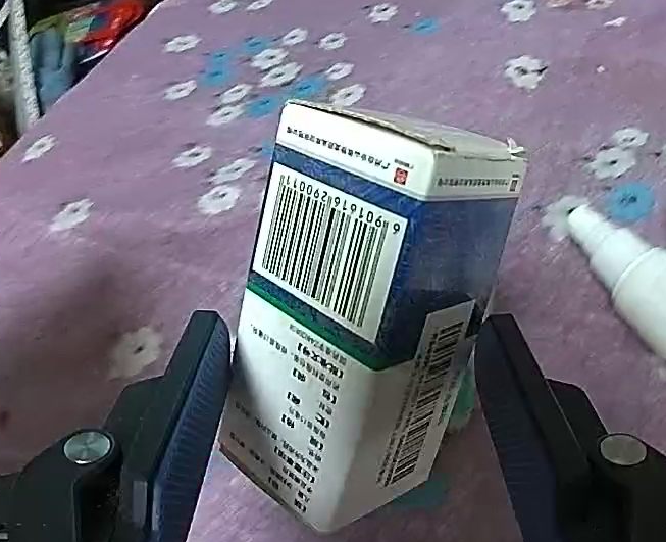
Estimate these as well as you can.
**Question:** What's the z-distance of point [619, 483] from the camera?
(1) 73 mm
(2) 123 mm
(3) 43 mm
**Answer:** 1

**Question:** which of point [553, 377] and point [359, 410] does the camera see from farther away
(1) point [359, 410]
(2) point [553, 377]
**Answer:** 2

**Question:** Point [172, 163] is how far from the camera?
(1) 151 mm
(2) 100 mm
(3) 345 mm
(4) 228 mm
**Answer:** 3

**Question:** please estimate depth for point [487, 31]
(1) 377 mm
(2) 239 mm
(3) 151 mm
(4) 96 mm
**Answer:** 1

**Question:** From this vantage point, how far off is point [360, 449]?
(1) 109 mm
(2) 194 mm
(3) 348 mm
(4) 61 mm
**Answer:** 1

**Question:** Is distance camera to point [476, 200] smaller than 69 mm?
(1) No
(2) Yes
**Answer:** 1

